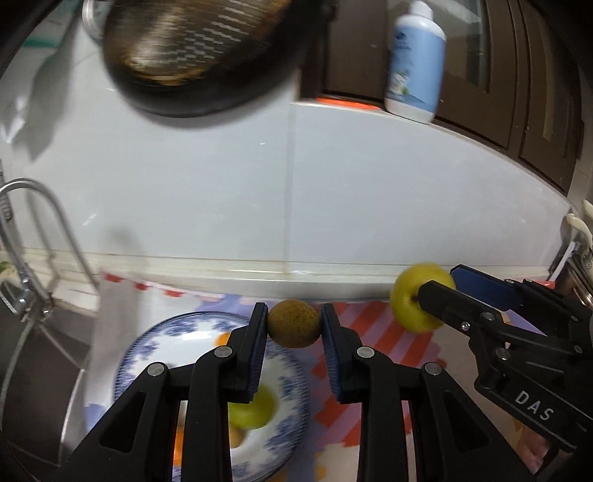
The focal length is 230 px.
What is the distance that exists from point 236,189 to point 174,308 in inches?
6.79

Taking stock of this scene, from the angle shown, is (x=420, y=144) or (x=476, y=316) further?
(x=420, y=144)

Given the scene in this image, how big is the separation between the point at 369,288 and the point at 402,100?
9.31 inches

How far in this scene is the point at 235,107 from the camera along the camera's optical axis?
0.565 feet

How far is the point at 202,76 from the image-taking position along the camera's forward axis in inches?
4.98

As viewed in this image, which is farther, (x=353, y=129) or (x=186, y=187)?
(x=186, y=187)

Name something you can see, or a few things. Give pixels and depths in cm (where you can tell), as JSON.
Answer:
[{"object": "blue bottle", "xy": [415, 63]}, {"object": "blue-patterned white plate", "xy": [148, 349], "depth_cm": 21.6}, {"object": "white tiled wall", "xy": [334, 192], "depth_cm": 22.9}, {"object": "steel faucet", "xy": [62, 220]}, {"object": "dark pan", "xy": [192, 55]}, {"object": "green fruit", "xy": [256, 410], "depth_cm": 15.5}]

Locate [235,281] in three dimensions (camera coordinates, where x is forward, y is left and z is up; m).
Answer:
(0.285, 0.074, -0.038)

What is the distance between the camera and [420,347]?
0.246 meters

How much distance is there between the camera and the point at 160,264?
11.07 inches

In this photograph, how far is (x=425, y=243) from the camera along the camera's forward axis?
10.58 inches

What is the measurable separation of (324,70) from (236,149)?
0.145m

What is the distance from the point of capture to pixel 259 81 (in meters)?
0.147

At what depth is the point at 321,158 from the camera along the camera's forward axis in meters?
0.207

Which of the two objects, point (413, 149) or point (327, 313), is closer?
point (327, 313)

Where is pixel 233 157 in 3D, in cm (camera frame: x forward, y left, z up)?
(20.4, 5.9, 9.2)

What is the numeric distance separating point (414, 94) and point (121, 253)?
0.429 m

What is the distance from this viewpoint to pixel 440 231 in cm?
25.7
